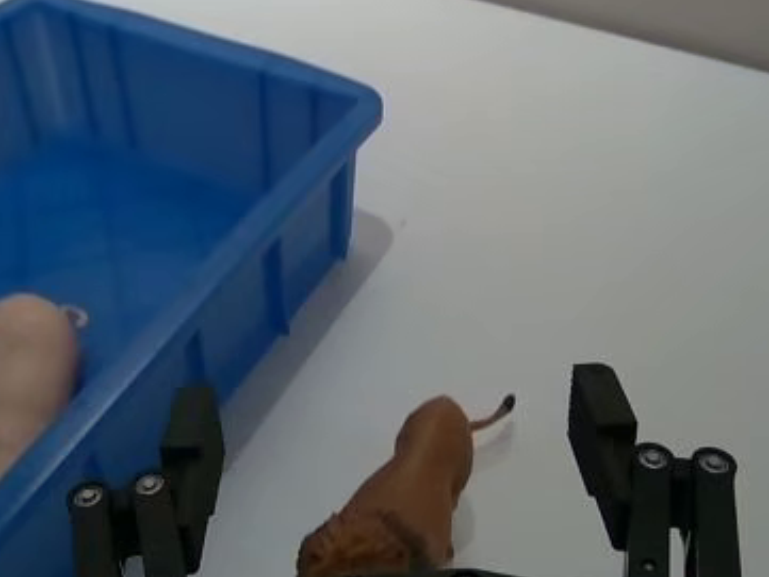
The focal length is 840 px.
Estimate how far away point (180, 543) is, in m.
0.138
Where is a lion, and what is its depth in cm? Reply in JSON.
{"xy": [407, 492], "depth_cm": 21.3}
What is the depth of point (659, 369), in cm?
31.3
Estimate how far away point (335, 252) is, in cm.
34.5
